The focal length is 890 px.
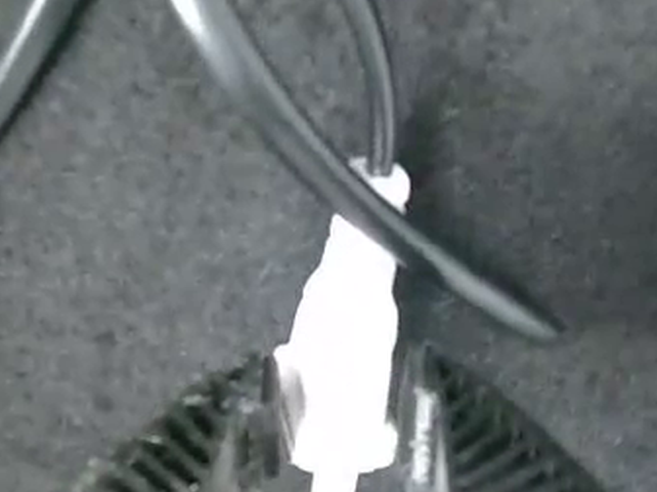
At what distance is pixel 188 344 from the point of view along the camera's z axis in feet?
0.43

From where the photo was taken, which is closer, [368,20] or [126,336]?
[368,20]

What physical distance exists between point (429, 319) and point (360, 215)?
28 mm

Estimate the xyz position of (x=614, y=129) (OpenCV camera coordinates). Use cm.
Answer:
(3.7, -1.5, 11.4)

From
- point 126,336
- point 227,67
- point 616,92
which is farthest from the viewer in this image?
point 126,336

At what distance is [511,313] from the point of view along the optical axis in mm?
124

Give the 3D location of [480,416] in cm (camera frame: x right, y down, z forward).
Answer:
(1.9, 2.2, 11.1)

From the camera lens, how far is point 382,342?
0.12m

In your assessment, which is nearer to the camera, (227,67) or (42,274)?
(227,67)

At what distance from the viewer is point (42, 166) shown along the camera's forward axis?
0.396 ft

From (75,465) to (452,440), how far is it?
6.8 cm

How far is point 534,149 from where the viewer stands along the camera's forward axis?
116 millimetres

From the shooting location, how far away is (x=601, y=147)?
0.377 feet

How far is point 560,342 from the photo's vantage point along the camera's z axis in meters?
0.13

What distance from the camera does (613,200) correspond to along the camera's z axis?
0.388 feet

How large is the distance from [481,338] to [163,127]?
5.4cm

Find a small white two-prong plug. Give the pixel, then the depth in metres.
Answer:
(341,346), 0.118 metres

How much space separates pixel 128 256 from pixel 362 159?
0.04m
